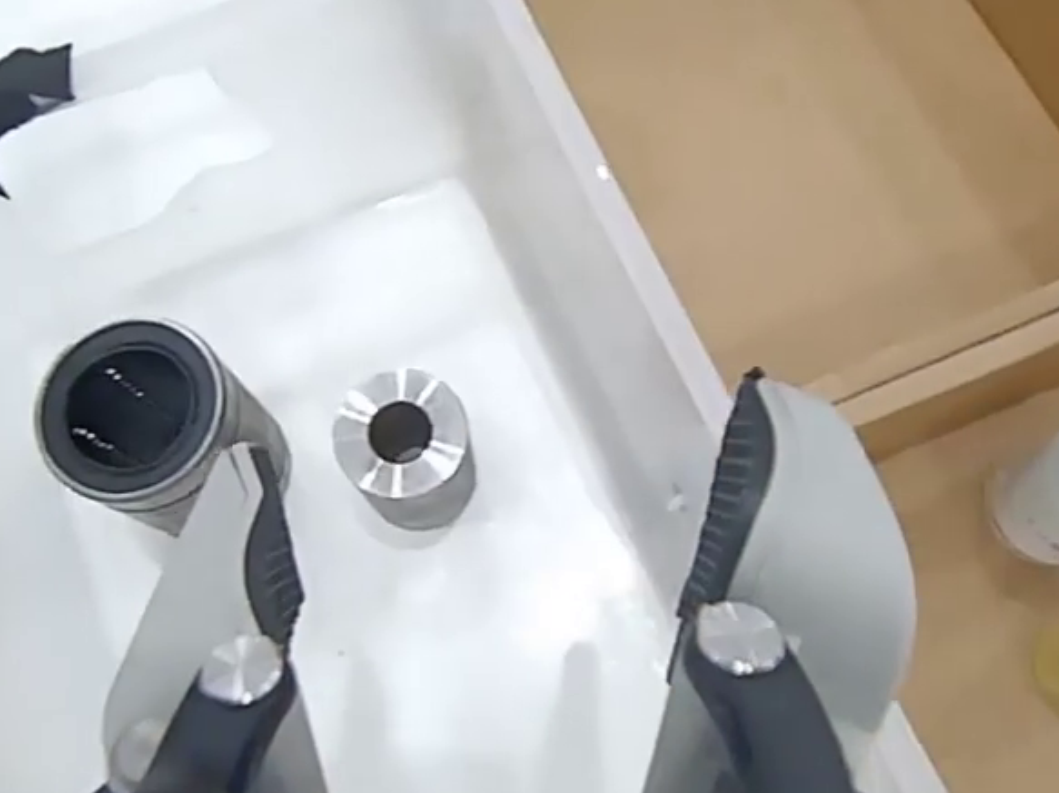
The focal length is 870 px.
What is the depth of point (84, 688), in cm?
26.9
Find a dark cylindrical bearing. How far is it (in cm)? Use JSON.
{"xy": [137, 412], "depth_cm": 25.7}
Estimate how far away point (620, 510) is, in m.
0.28
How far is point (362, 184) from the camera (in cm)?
30.5
